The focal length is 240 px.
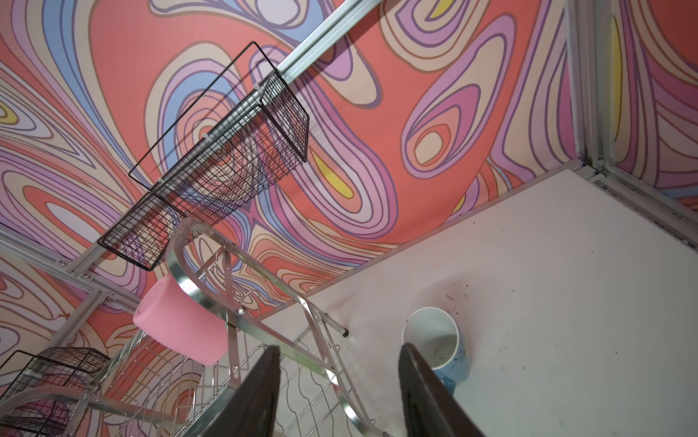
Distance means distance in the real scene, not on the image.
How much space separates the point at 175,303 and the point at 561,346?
505 millimetres

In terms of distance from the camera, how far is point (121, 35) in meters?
0.404

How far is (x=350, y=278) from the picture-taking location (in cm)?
66.4

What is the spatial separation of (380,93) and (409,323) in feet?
1.235

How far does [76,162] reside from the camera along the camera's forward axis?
52.6 cm

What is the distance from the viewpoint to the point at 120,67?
42.9 centimetres

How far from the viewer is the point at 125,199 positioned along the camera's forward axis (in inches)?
22.83

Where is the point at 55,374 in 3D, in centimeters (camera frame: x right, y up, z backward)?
(-65.7, -34.6, -57.1)

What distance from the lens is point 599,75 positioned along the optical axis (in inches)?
15.63

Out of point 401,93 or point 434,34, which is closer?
point 434,34

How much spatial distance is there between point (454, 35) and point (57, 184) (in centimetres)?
86.6

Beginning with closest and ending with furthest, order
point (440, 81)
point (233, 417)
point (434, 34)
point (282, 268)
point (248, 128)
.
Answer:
point (233, 417) → point (434, 34) → point (440, 81) → point (248, 128) → point (282, 268)

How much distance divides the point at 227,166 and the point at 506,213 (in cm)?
59.7

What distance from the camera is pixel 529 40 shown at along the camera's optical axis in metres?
0.396

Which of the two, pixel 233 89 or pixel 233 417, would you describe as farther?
pixel 233 89

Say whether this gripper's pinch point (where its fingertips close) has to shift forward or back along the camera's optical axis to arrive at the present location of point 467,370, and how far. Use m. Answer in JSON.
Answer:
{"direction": "forward", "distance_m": 0.267}

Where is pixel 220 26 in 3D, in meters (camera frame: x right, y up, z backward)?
(-0.187, 0.292, -0.397)

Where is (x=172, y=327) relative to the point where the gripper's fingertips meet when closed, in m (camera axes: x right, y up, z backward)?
(-0.184, -0.067, -0.184)

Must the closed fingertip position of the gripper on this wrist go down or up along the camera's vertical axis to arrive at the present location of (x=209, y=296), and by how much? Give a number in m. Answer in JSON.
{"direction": "down", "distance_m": 0.021}

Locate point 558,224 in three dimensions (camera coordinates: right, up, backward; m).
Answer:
(0.398, -0.010, -0.433)

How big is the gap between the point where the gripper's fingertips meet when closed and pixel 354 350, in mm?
480

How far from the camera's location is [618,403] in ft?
0.916

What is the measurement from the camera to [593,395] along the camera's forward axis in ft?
0.964

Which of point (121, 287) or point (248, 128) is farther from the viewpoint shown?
point (121, 287)

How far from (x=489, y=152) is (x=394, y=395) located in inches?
18.78

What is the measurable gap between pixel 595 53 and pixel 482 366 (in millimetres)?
486

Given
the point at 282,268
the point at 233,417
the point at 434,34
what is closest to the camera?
the point at 233,417
